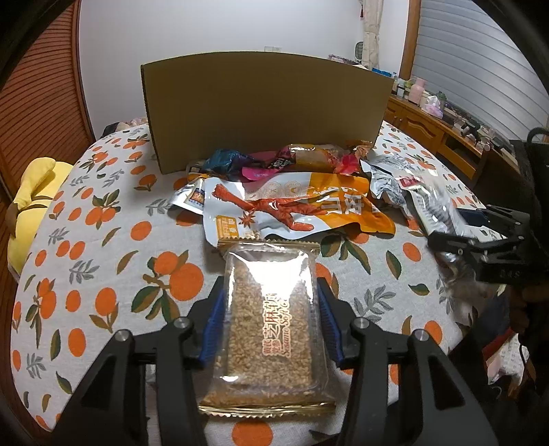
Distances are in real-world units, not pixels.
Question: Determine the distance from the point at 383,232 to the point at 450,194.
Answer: The segment joining the point at 383,232 and the point at 450,194 has a length of 20.0 cm.

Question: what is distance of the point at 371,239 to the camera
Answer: Looking through the camera, the point at 371,239 is about 16.5 cm away.

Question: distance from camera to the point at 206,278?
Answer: From where the picture was taken, the point at 206,278 is about 13.1 cm away.

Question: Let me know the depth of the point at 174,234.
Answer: The distance between the lens and the point at 174,234 is 15.2 cm.

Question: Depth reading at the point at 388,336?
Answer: The distance from the camera to the point at 388,336 is 6.9 cm.

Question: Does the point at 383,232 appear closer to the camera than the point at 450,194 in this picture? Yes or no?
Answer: yes

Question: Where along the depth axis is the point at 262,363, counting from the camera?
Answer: The point at 262,363 has a depth from the camera of 7.7 cm.

